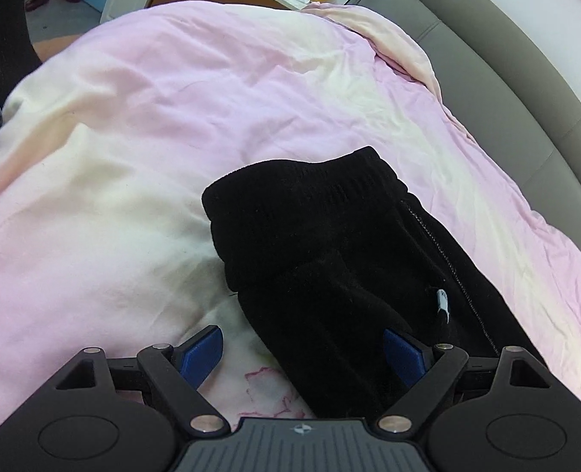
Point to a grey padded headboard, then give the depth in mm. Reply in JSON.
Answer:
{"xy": [513, 97], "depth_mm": 878}

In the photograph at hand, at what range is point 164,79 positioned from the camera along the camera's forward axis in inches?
9.09

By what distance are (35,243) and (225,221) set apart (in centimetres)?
10.0

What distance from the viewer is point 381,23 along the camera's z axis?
0.69 meters

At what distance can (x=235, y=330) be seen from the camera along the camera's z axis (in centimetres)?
16.4

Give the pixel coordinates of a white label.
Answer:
(441, 301)

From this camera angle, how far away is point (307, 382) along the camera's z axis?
14.0cm

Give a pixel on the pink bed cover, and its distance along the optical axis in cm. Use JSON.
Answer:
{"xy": [171, 140], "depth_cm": 21.1}

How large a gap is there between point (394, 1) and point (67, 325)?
1.35 meters

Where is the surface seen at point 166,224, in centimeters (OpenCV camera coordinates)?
(-7.3, -0.7, 17.6)

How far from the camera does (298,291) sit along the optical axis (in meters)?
0.14

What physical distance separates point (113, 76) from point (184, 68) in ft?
0.26

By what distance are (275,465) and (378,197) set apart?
0.17 meters

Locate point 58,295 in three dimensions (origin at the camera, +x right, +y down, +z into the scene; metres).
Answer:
(-0.107, 0.026, 0.115)

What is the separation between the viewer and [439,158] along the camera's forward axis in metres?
0.51

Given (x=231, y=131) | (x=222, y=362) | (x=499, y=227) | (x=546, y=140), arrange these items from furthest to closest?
(x=546, y=140) > (x=499, y=227) > (x=231, y=131) > (x=222, y=362)

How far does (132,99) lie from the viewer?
20.1 centimetres

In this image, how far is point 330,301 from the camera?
5.70 inches

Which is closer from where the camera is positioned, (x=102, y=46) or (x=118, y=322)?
(x=118, y=322)

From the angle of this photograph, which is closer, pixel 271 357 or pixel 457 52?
pixel 271 357
